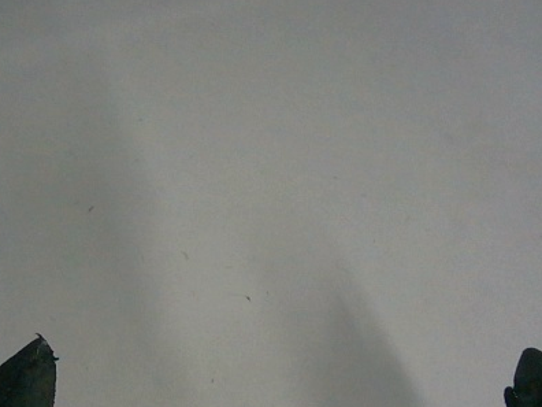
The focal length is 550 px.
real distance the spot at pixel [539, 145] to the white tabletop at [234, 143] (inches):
4.4
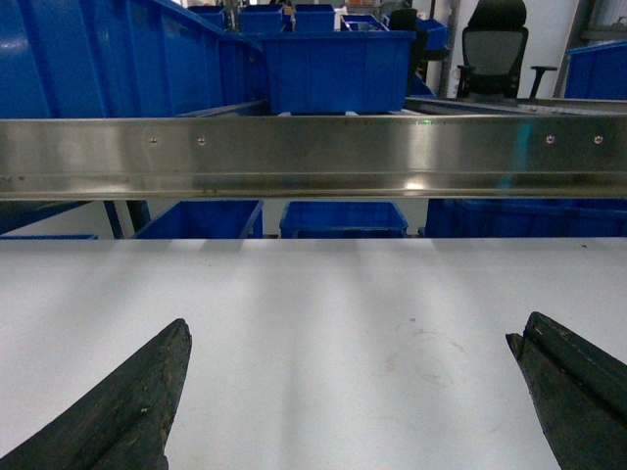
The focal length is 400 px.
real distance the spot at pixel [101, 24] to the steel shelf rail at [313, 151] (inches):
10.6
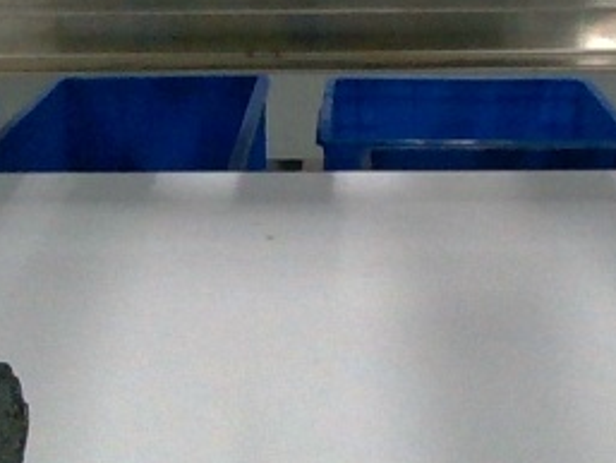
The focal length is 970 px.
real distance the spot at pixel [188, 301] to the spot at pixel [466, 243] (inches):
5.8
